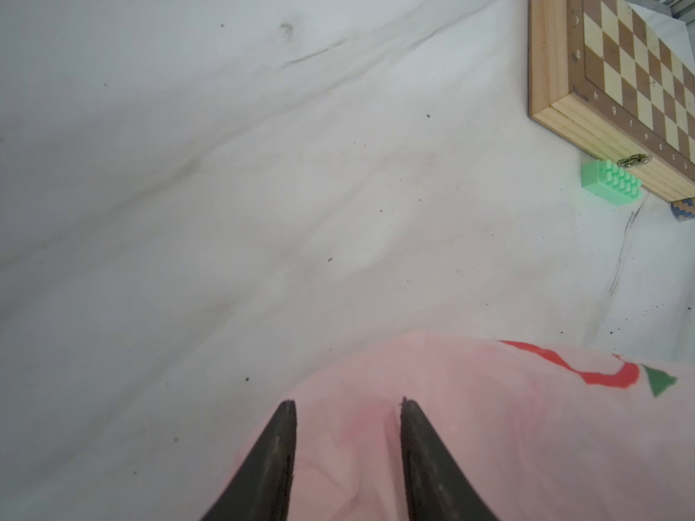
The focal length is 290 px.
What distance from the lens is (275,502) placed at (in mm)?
75

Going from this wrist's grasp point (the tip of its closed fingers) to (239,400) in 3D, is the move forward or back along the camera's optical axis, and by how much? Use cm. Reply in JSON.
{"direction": "forward", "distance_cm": 1.9}

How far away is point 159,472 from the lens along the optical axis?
103 mm

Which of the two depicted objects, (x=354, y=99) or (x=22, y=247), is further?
(x=354, y=99)

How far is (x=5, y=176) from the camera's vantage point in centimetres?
9.2

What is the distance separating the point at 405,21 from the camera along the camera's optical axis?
0.561 ft

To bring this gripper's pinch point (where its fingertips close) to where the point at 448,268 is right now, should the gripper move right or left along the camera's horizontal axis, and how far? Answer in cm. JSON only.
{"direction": "right", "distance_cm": 5.8}

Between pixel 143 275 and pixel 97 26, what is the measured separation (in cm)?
8.7

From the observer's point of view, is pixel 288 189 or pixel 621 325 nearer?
pixel 288 189

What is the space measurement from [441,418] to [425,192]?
11.9 centimetres

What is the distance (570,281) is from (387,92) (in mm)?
189

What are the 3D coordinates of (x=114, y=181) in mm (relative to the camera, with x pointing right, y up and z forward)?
(-83, 27, 104)

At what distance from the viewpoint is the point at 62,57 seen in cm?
10.0

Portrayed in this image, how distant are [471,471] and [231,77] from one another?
0.751ft

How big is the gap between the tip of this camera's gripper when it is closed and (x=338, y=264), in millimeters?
63

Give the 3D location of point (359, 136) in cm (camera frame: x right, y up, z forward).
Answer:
(0.6, 6.0, 14.9)

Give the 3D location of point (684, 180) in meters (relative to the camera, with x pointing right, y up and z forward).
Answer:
(0.316, 0.070, 0.269)

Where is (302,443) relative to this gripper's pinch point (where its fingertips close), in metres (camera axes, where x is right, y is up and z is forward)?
(-0.021, -0.027, 0.034)

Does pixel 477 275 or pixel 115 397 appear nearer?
pixel 115 397

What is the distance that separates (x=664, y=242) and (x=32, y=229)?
476 mm

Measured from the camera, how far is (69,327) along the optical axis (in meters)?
0.10

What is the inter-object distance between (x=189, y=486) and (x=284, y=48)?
0.17 meters

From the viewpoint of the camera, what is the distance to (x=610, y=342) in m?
0.24

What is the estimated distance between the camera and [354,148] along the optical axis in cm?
14.8

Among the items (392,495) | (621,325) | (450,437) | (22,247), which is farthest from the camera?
(621,325)

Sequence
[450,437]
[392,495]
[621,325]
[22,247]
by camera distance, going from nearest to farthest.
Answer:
[22,247], [392,495], [450,437], [621,325]

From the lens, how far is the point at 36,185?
3.73 inches
